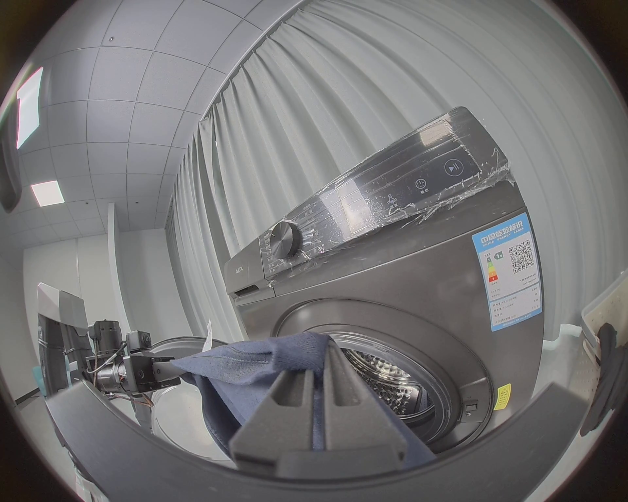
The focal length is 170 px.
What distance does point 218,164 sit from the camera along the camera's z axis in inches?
57.73

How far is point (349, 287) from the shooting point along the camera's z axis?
8.80 inches

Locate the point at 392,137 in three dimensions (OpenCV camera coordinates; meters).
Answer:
(0.337, -0.495, 0.618)

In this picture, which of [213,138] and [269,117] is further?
[213,138]

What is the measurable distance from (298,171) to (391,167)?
0.898m

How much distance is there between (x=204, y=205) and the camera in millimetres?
1423

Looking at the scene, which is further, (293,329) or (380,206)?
(293,329)

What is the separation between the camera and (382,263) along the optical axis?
192 millimetres

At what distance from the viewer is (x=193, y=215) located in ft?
5.409

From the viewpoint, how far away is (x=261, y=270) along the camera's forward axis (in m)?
0.324

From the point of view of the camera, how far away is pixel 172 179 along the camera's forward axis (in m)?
2.298

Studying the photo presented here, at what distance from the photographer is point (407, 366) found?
7.51 inches

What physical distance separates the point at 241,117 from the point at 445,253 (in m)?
1.697

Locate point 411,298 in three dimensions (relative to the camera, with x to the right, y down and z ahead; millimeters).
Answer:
(113, 56, 178)

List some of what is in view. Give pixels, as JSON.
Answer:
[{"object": "cloth", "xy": [262, 366]}]

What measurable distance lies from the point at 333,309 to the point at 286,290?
0.298ft

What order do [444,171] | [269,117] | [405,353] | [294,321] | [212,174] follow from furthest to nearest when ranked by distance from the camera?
1. [212,174]
2. [269,117]
3. [294,321]
4. [405,353]
5. [444,171]

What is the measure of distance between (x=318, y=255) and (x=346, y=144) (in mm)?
734
